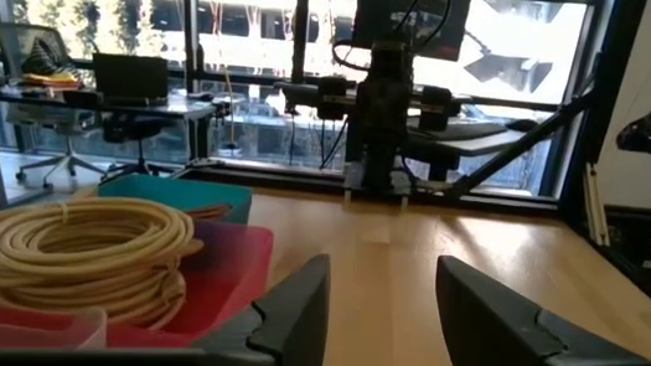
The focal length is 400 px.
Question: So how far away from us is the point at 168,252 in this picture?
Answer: approx. 330 millimetres

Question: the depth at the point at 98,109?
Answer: approx. 1990 millimetres

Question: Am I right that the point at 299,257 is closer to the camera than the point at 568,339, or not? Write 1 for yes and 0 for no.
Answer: 0

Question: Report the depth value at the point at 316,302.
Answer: approx. 81 millimetres

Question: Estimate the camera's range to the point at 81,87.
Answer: approx. 2292 millimetres

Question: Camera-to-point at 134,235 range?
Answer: approx. 398 millimetres

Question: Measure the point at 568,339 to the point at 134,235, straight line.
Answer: approx. 407 millimetres

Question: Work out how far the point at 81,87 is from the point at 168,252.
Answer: approx. 2381 millimetres

